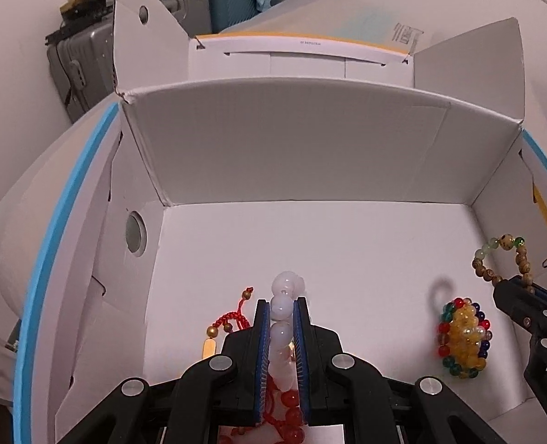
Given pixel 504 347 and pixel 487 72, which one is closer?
pixel 504 347

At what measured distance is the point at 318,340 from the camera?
0.282 ft

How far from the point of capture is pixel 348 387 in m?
0.065

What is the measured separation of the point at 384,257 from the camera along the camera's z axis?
8.92 inches

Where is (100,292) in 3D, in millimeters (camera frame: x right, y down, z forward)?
(-99, 38, 136)

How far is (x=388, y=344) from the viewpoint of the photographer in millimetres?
183

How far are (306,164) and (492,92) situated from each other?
223mm

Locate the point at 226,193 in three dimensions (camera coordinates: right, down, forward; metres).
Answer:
(-0.042, -0.025, 0.247)

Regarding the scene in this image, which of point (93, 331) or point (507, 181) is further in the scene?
point (507, 181)

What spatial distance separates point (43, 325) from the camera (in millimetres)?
83

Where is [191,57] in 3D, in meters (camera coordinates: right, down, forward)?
(-0.119, -0.239, 0.349)

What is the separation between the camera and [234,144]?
204mm

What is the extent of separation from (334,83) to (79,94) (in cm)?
68.1

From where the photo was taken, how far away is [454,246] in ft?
0.765

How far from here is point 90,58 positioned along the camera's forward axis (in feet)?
1.472

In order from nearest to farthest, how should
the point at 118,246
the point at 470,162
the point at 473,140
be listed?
the point at 118,246 → the point at 473,140 → the point at 470,162

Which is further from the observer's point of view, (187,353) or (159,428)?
(187,353)

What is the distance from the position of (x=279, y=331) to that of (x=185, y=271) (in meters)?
0.126

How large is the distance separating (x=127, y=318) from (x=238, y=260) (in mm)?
98

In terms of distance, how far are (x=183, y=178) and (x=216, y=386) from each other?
0.191 metres

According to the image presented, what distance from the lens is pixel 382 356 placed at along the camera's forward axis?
178 mm

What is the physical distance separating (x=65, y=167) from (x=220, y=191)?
240mm

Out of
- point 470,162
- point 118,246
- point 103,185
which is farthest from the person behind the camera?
point 470,162
